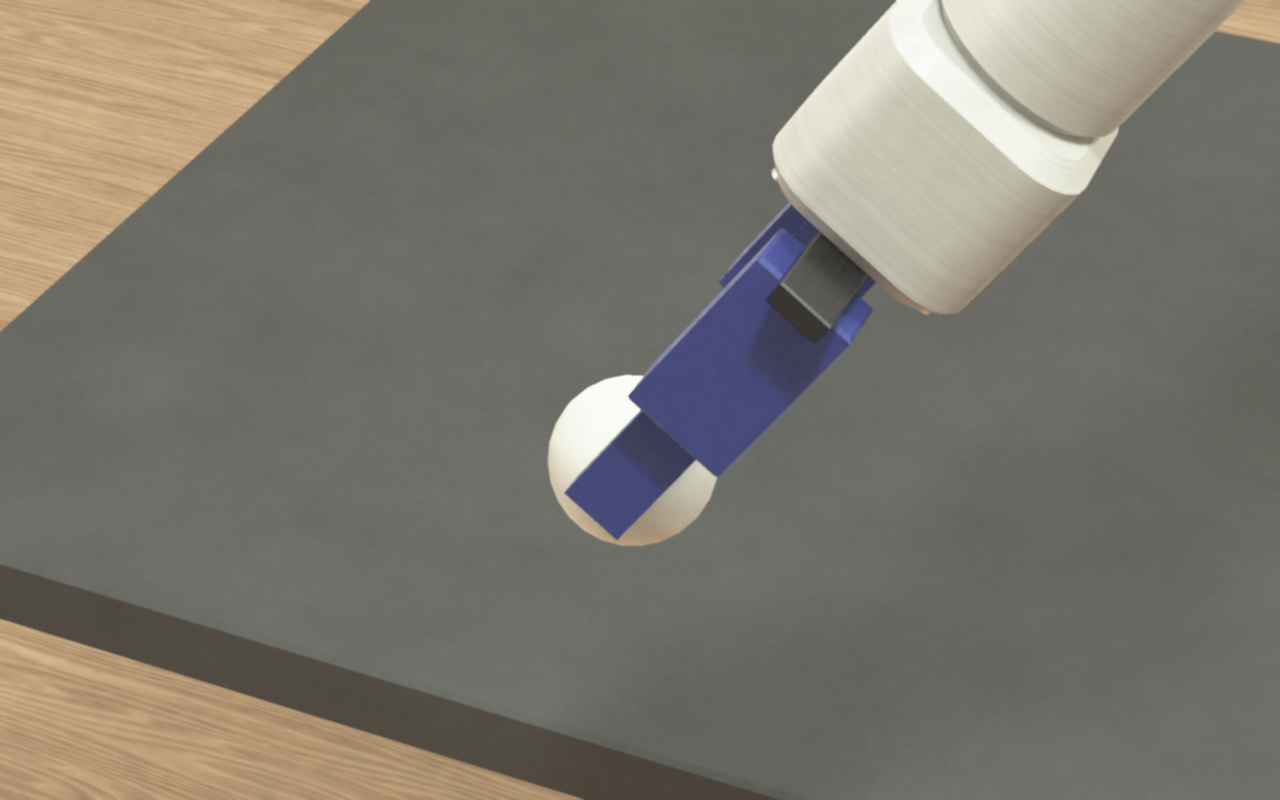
Need the farther of the spot at column 294, row 463 and the spot at column 1012, row 245 from the camera. Use a full sentence.
Depth comparison of the spot at column 294, row 463 and the spot at column 1012, row 245: the farther is the spot at column 294, row 463.

How far does the spot at column 1048, row 43 lie from the point of view of this shot? Use a full sentence.
Seen from the camera, the spot at column 1048, row 43 lies at a depth of 624 millimetres.

How far do you reckon the spot at column 929, row 229 is from the spot at column 1144, row 365? Use a full sentence.
The distance separating the spot at column 929, row 229 and the spot at column 1144, row 365 is roughly 538 millimetres.

The spot at column 929, row 229 or the spot at column 1144, row 365, farther from camera? Use a full sentence.
Between the spot at column 929, row 229 and the spot at column 1144, row 365, the object deeper in the scene is the spot at column 1144, row 365.

Camera-to-spot at column 978, row 45 range? Use a full sentence.
The spot at column 978, row 45 has a depth from the camera of 631 millimetres.

Checking: how far is the spot at column 978, row 45 from the spot at column 1012, row 245? Use a full sentence.
The spot at column 978, row 45 and the spot at column 1012, row 245 are 43 millimetres apart.

